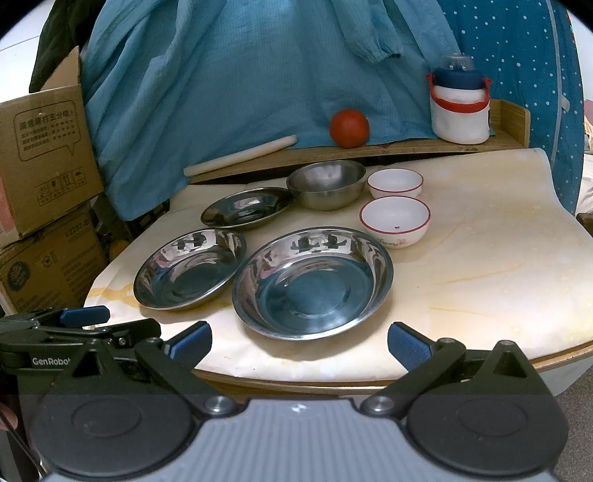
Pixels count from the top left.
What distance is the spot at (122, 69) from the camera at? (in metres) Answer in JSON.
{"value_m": 0.298}
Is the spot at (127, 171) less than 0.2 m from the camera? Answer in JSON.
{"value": false}
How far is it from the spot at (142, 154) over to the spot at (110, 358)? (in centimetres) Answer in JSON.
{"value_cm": 45.0}
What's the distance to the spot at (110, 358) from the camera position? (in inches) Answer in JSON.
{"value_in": 2.6}
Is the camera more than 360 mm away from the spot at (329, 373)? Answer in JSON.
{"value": false}
